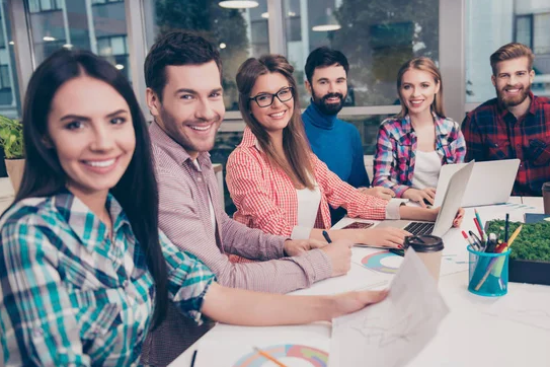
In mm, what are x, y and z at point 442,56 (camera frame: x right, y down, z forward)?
(1101, -837, 3261)

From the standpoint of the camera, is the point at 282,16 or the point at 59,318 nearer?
the point at 59,318

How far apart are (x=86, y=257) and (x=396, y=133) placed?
2.01 metres

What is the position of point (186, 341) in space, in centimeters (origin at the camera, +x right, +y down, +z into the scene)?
(-22, 40, 124)

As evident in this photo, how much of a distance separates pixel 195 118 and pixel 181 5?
308 centimetres

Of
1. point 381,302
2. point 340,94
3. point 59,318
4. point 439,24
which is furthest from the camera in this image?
point 439,24

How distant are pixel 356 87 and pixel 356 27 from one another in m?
0.42

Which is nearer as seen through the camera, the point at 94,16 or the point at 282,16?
the point at 282,16

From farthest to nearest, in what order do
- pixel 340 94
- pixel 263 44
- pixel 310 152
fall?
pixel 263 44 → pixel 340 94 → pixel 310 152

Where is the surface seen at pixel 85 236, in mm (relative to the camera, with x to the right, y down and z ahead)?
(-319, 90, 839)

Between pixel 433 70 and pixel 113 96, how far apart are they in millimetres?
2030

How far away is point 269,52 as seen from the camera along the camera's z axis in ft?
12.4

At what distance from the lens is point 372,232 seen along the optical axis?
1.54m

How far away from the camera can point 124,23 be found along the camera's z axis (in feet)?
13.8

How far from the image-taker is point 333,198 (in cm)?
215

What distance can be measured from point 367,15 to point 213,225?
2555mm

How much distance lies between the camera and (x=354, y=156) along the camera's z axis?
9.10 ft

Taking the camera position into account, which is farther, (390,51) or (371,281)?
(390,51)

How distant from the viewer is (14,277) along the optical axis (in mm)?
726

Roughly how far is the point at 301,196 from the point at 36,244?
1.28m

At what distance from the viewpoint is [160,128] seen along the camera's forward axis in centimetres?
138

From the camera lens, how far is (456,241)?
156 centimetres

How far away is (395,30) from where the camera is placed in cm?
342
